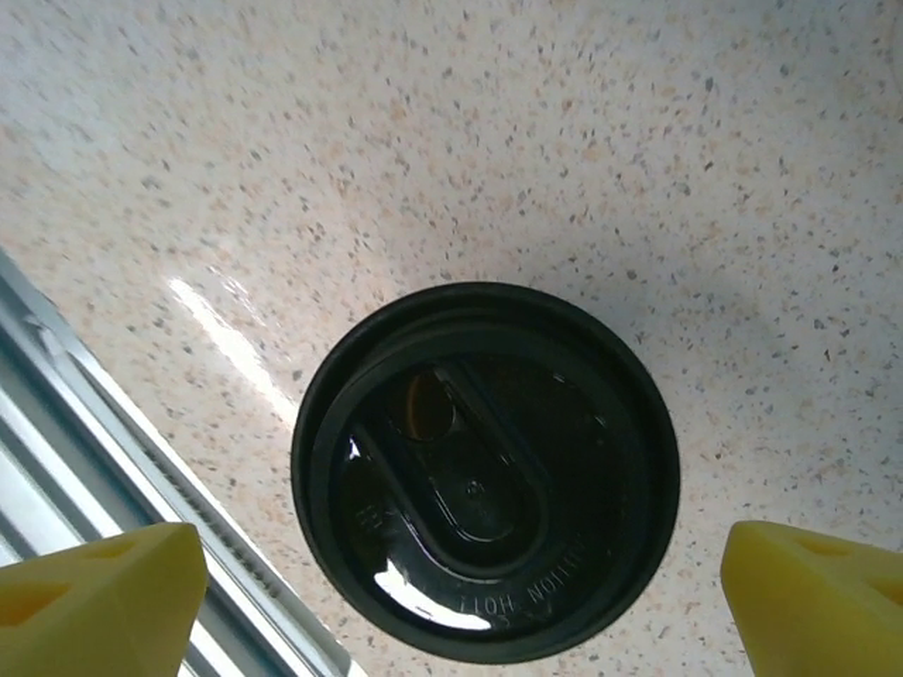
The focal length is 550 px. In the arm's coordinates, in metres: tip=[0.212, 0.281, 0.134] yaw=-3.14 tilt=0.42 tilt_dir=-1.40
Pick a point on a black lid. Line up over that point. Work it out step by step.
Black lid: at (487, 473)
Spot straight below the gripper: (469, 501)
Gap right in the picture ≈ 0.003 m
Gap up in the picture ≈ 0.007 m
Picture right, in the arm's axes = (cos(yaw), sin(yaw)) = (cos(-3.14), sin(-3.14)) = (-1.000, -0.002)
Picture up, in the arm's axes = (-sin(yaw), cos(yaw)) = (0.002, -1.000)
Move = gap right × picture right + gap up × picture up = 0.003 × (-1.000, -0.002) + 0.007 × (0.002, -1.000) = (-0.003, -0.007) m
New position = tip + move = (0.212, 0.281) + (-0.003, -0.007) = (0.209, 0.274) m
Length of the move = √((-0.003)² + (-0.007)²) = 0.008 m
Lined up already (within 0.02 m)? 0.008 < 0.02, so yes
